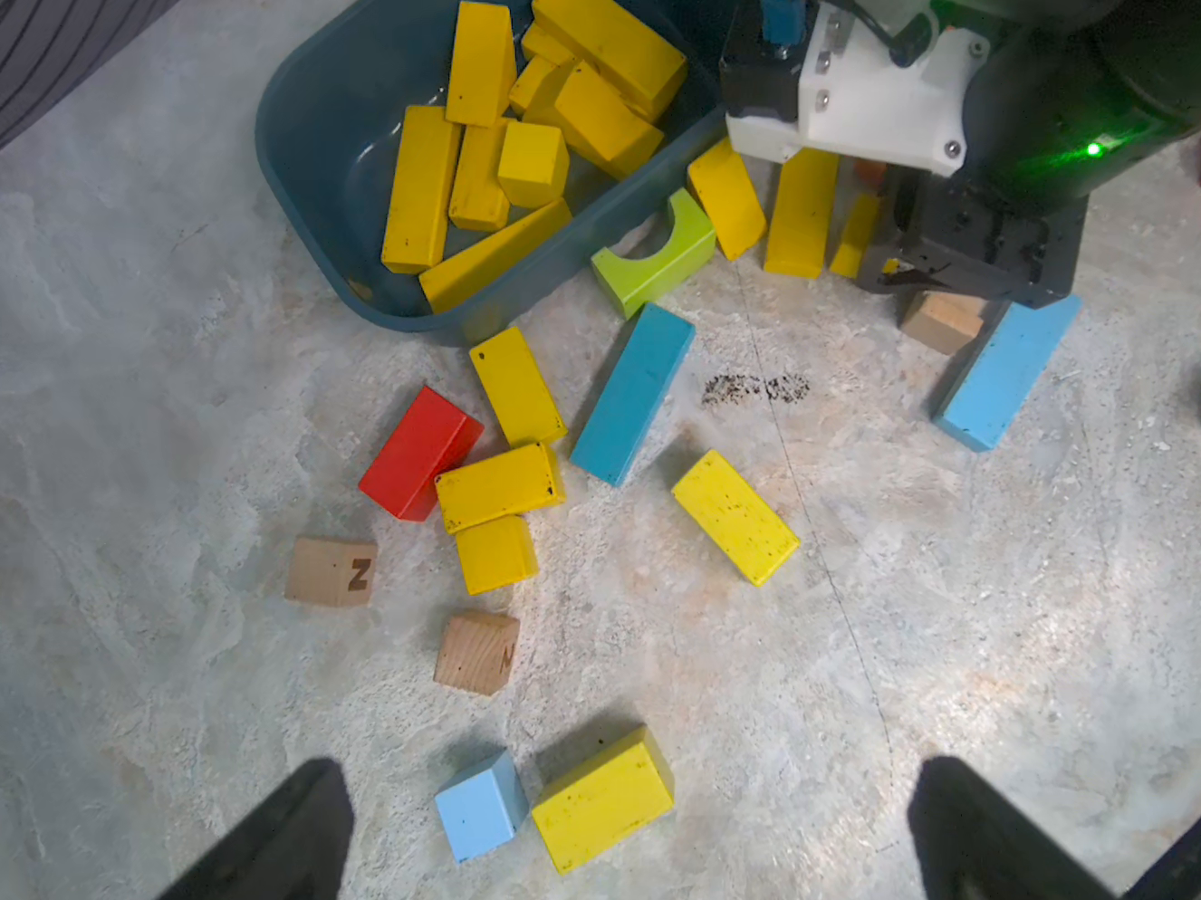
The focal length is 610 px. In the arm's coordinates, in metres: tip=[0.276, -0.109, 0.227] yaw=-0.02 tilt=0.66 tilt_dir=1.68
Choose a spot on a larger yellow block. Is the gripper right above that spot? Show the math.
Larger yellow block: at (606, 36)
Going straight down, the gripper lands at: (675, 618)
Offset right in the image ≈ -0.030 m
Offset up in the image ≈ 0.285 m
Image right, in the arm's axes = (cos(yaw), sin(yaw)) = (cos(-0.02), sin(-0.02)) = (1.000, -0.020)
Image up, in the arm's axes = (-sin(yaw), cos(yaw)) = (0.020, 1.000)
Move = offset right · image right + offset up · image up = -0.030 · (1.000, -0.020) + 0.285 · (0.020, 1.000) = (-0.024, 0.286) m
Goal = tip + move = (0.276, -0.109) + (-0.024, 0.286) = (0.252, 0.177) m
Distance to move = √((-0.024)² + 0.286²) = 0.287 m
Lined up (within 0.02 m)? 0.287 ≥ 0.02, so no
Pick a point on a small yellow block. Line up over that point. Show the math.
Small yellow block: at (413, 248)
Going straight down, the gripper lands at: (675, 618)
Offset right in the image ≈ -0.139 m
Offset up in the image ≈ 0.184 m
Image right, in the arm's axes = (cos(yaw), sin(yaw)) = (cos(-0.02), sin(-0.02)) = (1.000, -0.020)
Image up, in the arm's axes = (-sin(yaw), cos(yaw)) = (0.020, 1.000)
Move = offset right · image right + offset up · image up = -0.139 · (1.000, -0.020) + 0.184 · (0.020, 1.000) = (-0.135, 0.187) m
Goal = tip + move = (0.276, -0.109) + (-0.135, 0.187) = (0.141, 0.078) m
Distance to move = √((-0.135)² + 0.187²) = 0.231 m
Lined up before moving (within 0.02 m)? 0.231 ≥ 0.02, so no
